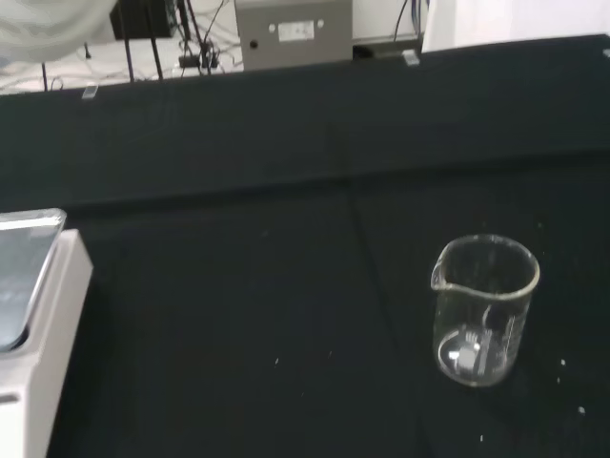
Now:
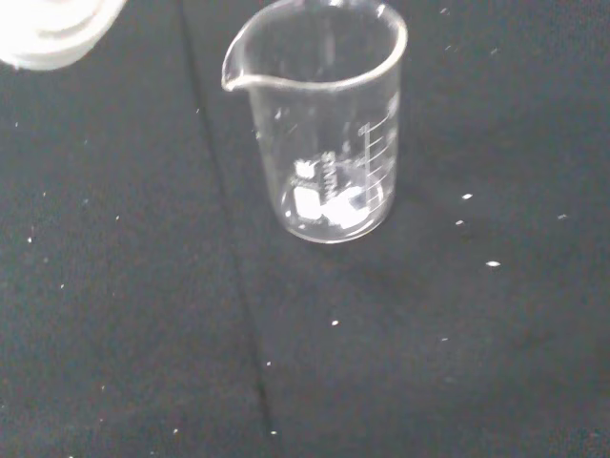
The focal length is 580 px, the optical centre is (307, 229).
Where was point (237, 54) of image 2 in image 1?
[439, 267]
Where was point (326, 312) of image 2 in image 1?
[475, 429]
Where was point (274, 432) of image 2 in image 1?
out of view
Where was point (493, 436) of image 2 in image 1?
out of view
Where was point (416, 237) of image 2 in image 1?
[531, 388]
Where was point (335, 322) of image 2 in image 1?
[481, 437]
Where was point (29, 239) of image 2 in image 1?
[280, 357]
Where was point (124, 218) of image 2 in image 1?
[337, 351]
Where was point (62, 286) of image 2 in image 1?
[305, 391]
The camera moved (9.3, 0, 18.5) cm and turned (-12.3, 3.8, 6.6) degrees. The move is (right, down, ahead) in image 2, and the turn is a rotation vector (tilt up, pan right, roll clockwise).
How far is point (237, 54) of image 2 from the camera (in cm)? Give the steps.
Same point in image 1: (439, 267)
Lens distortion: small
Without the rotation = (439, 267) rotated by (12.3, -3.8, -6.6) degrees = (397, 129)
Shift in x = 397 - 237 = 160 px
Pixels from centre = 397 - 307 = 90 px
Depth = (focal length * move right - pixels from centre * move ahead) / shift = (580 * 9.3 - 90 * 18.5) / 160 = (5394 - 1665) / 160 = 3729 / 160 = 23.3 cm
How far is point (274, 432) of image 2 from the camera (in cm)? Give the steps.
Same point in image 1: out of view, so can't triangulate
Depth by eye: about 23.2 cm
